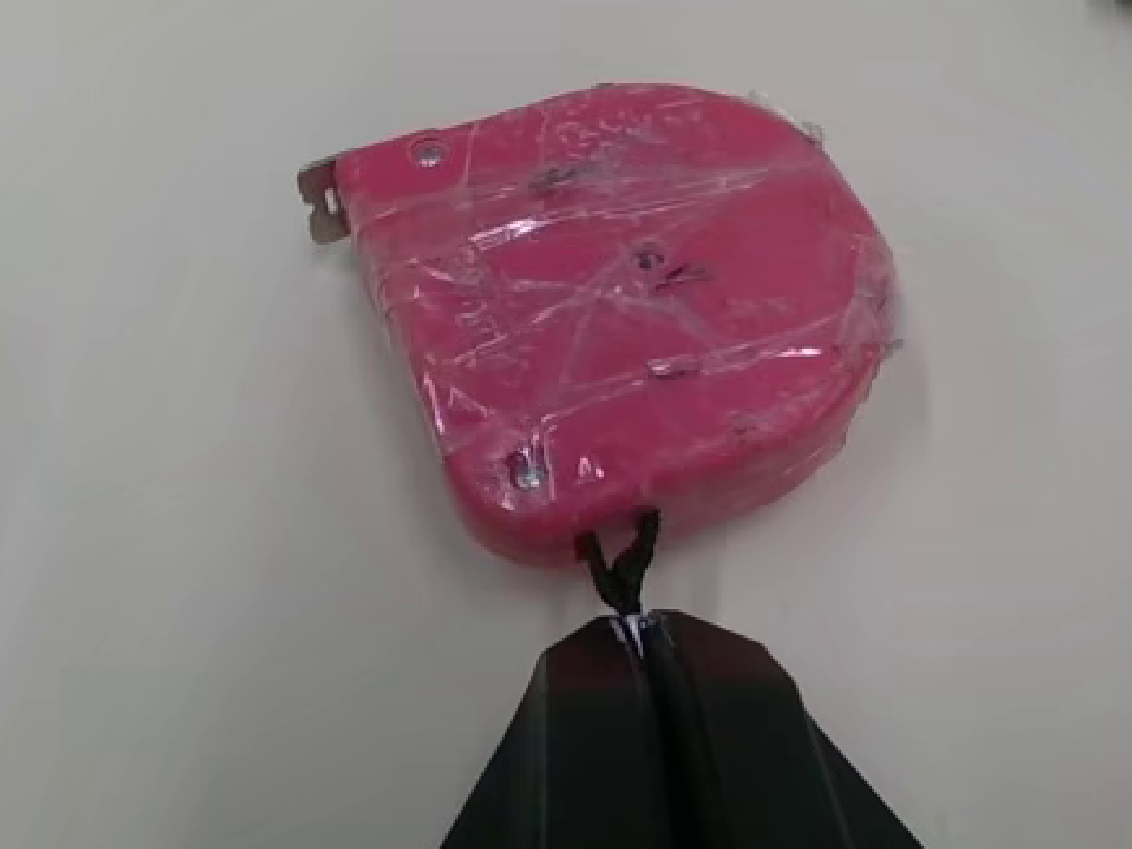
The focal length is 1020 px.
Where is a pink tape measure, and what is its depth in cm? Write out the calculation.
Pixel: (625, 313)
Endpoints: (420, 395), (848, 184)
Size in pixels = √((848 − 420)² + (395 − 184)²) = 477 px
Real size ≈ 5.5 cm
Distance from the camera = focal length × real size ÷ size in pixels = 1020 × 5.5 ÷ 477 = 11.8 cm
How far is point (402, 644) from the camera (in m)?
0.117
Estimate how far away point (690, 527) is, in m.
0.117
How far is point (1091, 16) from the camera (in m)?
0.157
